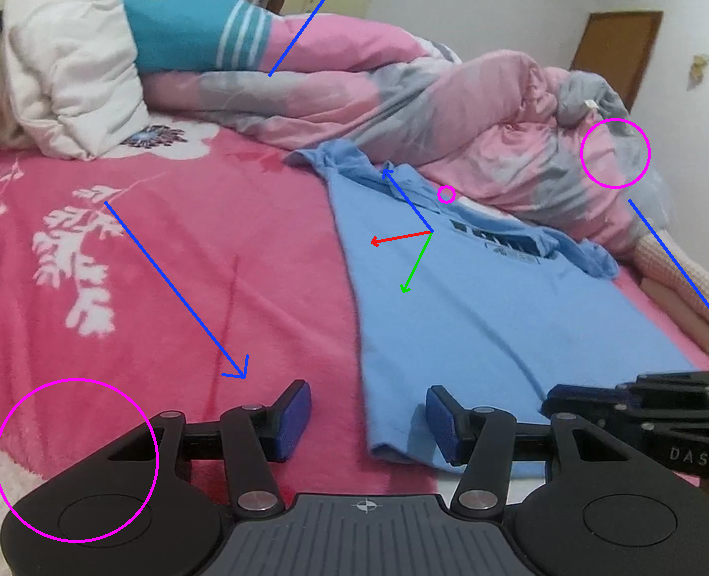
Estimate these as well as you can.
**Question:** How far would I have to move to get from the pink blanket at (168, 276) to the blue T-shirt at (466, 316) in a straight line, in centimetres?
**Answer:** 19.4

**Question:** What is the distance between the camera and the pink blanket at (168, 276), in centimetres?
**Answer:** 18.7

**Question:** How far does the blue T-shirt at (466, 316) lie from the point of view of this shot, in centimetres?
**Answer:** 25.4

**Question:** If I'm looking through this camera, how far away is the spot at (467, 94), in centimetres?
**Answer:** 57.0

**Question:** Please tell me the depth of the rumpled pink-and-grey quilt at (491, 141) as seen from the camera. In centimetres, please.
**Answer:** 63.1

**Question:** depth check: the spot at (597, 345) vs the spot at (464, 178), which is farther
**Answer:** spot at (464, 178)

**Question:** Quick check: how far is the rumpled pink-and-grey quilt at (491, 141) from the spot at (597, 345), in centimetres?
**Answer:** 47.5

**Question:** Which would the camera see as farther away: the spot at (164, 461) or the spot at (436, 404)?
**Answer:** spot at (436, 404)

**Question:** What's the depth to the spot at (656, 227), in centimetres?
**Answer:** 63.7

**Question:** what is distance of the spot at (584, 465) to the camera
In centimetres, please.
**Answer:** 6.2

